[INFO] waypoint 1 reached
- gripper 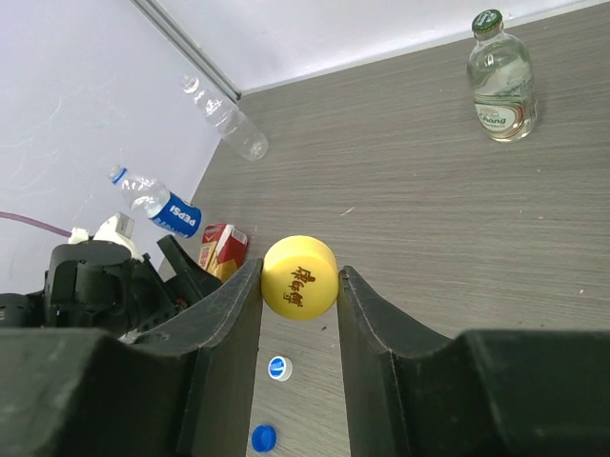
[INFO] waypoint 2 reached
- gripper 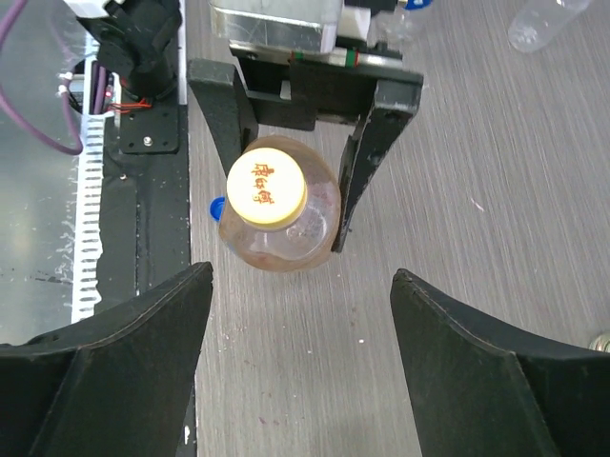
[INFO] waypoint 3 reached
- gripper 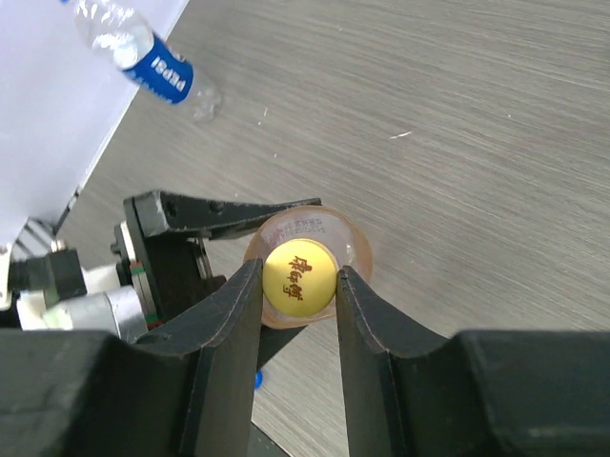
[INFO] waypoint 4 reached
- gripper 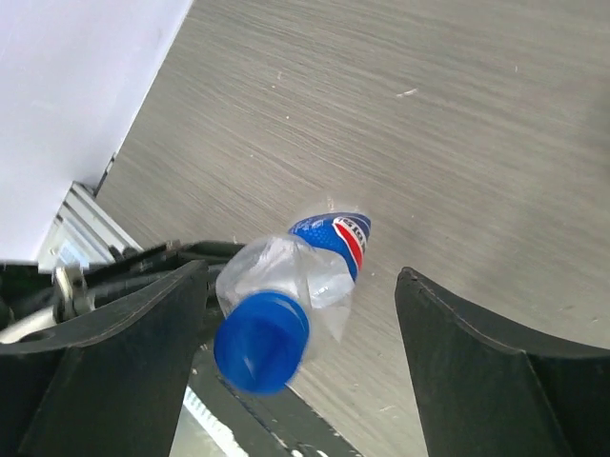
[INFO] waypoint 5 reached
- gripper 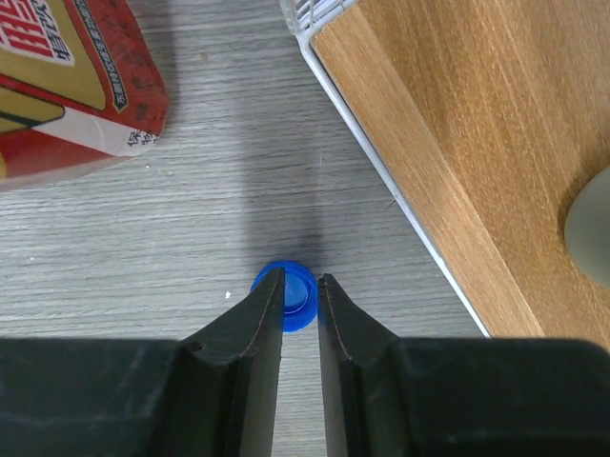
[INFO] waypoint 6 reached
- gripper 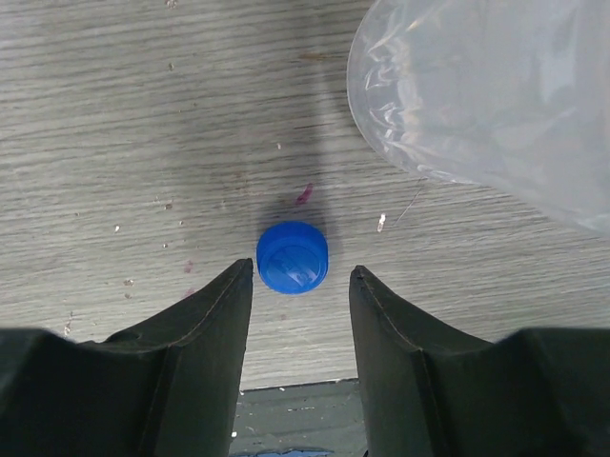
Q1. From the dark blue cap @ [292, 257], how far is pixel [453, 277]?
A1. approximately 8.2 cm

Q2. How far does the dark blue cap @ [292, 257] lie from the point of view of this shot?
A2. approximately 14.4 cm

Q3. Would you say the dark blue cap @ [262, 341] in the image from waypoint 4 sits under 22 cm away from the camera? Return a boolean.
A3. true

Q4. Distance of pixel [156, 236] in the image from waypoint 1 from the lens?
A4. approximately 84.6 cm

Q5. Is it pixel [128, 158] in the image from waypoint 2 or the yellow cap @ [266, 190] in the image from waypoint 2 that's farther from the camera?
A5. pixel [128, 158] in the image from waypoint 2

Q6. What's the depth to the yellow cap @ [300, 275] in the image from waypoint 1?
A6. approximately 13.2 cm

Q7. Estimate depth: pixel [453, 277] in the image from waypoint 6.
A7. approximately 17.6 cm

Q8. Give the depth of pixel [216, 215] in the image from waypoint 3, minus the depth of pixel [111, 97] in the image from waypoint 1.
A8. -55.5 cm

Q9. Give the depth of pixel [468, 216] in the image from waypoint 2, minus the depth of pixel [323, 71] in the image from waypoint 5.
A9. 35.3 cm

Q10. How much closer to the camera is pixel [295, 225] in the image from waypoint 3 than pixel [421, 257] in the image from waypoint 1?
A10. 29.1 cm

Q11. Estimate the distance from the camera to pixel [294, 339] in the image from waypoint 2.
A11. approximately 42.5 cm

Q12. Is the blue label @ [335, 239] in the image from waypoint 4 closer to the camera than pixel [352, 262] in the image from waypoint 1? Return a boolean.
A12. true

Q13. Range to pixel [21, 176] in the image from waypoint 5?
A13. approximately 8.6 cm

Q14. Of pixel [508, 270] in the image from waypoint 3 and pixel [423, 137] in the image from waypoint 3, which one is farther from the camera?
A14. pixel [423, 137] in the image from waypoint 3

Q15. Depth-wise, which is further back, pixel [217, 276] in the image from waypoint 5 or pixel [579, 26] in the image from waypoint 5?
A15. pixel [217, 276] in the image from waypoint 5

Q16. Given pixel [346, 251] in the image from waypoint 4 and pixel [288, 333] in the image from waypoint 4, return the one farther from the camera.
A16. pixel [346, 251] in the image from waypoint 4

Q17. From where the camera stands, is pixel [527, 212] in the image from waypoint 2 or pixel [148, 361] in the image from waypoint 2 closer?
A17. pixel [148, 361] in the image from waypoint 2

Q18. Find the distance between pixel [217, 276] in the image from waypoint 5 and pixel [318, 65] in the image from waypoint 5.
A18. approximately 10.0 cm

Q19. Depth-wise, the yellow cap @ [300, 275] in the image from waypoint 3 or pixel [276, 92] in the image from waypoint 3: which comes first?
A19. the yellow cap @ [300, 275] in the image from waypoint 3

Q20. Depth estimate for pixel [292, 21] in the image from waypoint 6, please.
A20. approximately 12.3 cm

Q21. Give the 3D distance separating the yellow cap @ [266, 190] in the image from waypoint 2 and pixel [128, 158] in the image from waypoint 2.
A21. approximately 37.9 cm

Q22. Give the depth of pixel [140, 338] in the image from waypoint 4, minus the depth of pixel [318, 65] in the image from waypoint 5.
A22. -4.5 cm

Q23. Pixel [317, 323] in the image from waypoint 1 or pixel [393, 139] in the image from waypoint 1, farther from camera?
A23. pixel [393, 139] in the image from waypoint 1

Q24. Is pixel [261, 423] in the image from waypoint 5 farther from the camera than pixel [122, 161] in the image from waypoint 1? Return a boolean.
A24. false

